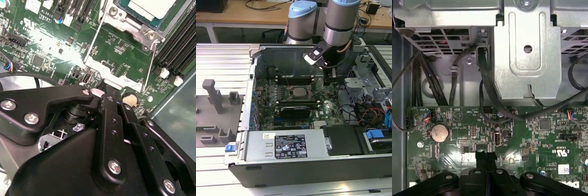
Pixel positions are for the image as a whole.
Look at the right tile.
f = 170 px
The round coin battery at x=440, y=132 measures 22 mm across.
Out of the round coin battery at x=440, y=132 and the metal drive cage at x=528, y=51, the one further from the camera is the round coin battery.
The round coin battery at x=440, y=132 lies at a distance from the metal drive cage at x=528, y=51 of about 131 mm.
